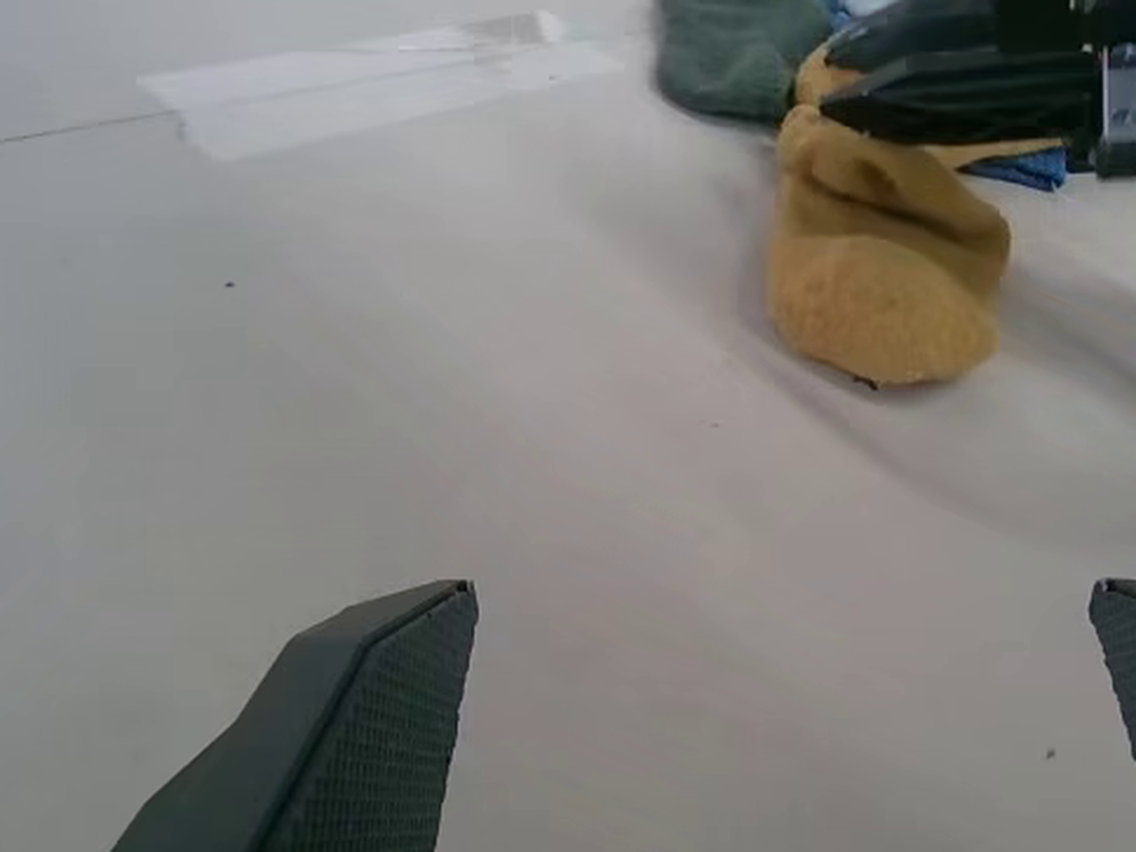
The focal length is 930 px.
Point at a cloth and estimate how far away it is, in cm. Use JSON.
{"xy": [890, 257], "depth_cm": 24.8}
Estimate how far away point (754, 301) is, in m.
0.265
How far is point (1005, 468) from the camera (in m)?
0.234
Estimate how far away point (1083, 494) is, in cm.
23.3
